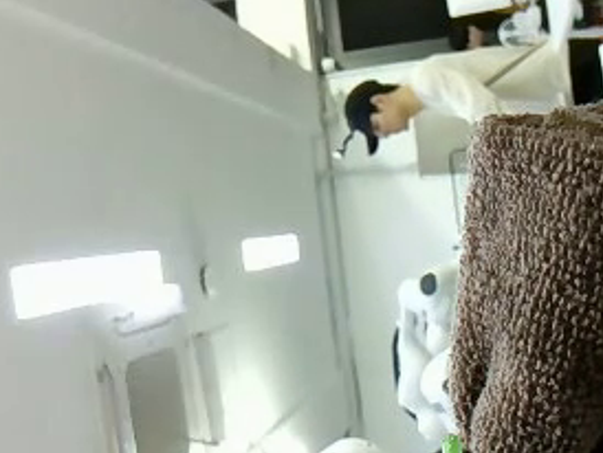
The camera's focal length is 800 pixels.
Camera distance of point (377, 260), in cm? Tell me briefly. From the viewpoint of this photo, point (377, 260) is 574.9 cm away.
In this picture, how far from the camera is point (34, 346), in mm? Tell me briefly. Looking through the camera, point (34, 346) is about 2540 mm away.
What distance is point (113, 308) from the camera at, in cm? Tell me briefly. Measured from the camera, point (113, 308) is 305.1 cm away.
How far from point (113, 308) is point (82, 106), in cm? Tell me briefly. Straight-line distance, point (82, 106) to point (113, 308): 79.5 cm.
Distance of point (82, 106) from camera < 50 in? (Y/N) N.
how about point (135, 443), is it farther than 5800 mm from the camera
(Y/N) N.
